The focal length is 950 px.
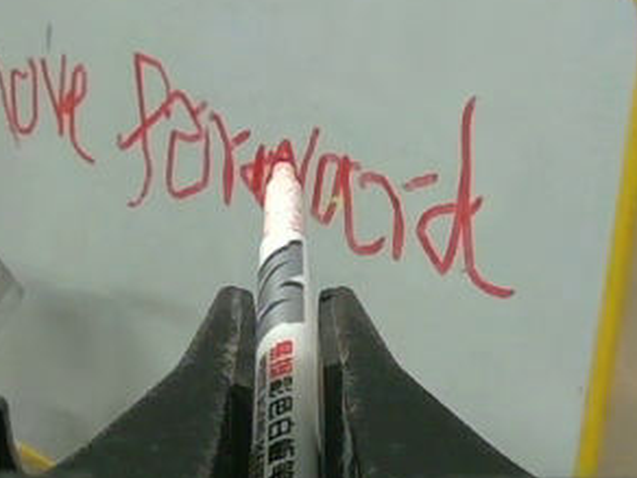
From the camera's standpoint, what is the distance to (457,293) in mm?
294

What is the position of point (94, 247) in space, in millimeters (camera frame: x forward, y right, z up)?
(385, -91, -3)

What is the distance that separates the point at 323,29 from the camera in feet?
1.000

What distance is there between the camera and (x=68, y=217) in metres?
0.393

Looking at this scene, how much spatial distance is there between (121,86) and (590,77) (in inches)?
7.26

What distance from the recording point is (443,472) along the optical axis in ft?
0.260

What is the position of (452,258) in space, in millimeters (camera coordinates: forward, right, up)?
(292, 41, -6)

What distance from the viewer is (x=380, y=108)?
0.977ft

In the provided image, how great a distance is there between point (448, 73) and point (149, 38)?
124 millimetres

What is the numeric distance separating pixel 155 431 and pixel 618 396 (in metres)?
0.417

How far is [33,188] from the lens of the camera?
40.7 cm

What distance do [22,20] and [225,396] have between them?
332 mm

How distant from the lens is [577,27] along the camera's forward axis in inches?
10.16

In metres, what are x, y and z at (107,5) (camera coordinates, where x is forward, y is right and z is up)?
(0.359, -0.081, 0.090)

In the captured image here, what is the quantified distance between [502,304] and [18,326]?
0.236 metres

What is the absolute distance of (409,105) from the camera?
0.292 meters

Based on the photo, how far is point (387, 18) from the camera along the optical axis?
0.291 m
